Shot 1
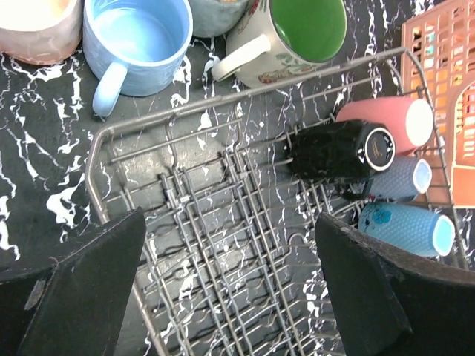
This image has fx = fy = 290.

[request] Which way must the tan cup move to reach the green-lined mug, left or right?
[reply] right
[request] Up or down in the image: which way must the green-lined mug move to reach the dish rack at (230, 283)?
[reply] down
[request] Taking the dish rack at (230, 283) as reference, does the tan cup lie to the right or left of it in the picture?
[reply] left
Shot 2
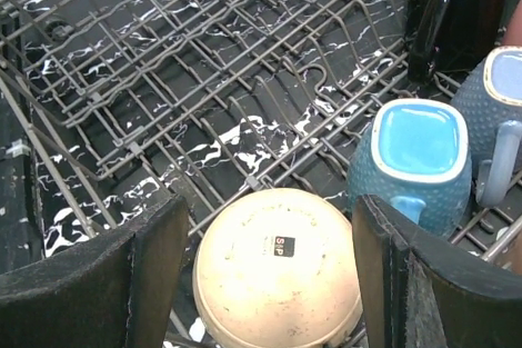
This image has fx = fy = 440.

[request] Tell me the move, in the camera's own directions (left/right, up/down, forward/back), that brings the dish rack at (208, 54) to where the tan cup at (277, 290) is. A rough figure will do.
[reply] right by 3in, then down by 7in, then back by 9in
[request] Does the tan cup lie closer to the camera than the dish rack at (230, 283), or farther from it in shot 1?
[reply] closer
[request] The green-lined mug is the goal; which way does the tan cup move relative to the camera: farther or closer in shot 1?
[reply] farther
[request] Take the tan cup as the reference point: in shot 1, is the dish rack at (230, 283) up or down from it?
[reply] down
